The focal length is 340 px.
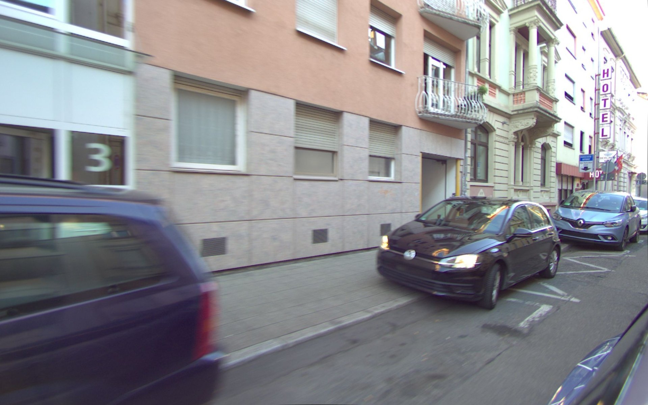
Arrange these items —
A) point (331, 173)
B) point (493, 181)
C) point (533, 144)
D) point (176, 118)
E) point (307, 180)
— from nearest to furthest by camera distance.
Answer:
point (176, 118), point (307, 180), point (331, 173), point (493, 181), point (533, 144)

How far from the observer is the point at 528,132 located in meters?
14.9

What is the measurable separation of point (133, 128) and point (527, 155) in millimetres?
15813

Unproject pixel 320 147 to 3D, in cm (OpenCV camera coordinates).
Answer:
(1, -103, 708)

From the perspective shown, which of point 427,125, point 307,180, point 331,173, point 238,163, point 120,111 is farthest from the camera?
point 427,125

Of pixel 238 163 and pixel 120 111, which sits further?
pixel 238 163

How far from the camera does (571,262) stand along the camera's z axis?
7722mm

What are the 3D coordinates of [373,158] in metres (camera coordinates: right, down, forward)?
(1.42, -1.03, 8.82)

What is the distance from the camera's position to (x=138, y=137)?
4.65 meters

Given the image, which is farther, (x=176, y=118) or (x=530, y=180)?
(x=530, y=180)

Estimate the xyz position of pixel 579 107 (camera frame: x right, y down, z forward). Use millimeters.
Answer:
(15975, -5430, 20627)

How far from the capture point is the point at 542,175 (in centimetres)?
1725

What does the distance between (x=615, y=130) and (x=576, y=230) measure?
26.3 meters

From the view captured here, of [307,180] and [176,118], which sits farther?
[307,180]

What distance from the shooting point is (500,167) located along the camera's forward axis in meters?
12.9

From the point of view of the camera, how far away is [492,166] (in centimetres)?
1285

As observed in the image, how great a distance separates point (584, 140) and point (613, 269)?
798 inches

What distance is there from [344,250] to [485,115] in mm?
8080

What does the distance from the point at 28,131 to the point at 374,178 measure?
6.21 m

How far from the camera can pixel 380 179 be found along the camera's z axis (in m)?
8.06

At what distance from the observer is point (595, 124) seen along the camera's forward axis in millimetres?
23753

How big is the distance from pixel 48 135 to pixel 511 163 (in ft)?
47.8

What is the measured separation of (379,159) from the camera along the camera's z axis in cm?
893
